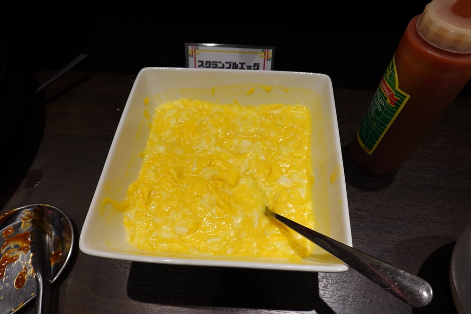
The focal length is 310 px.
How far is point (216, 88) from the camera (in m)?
0.30
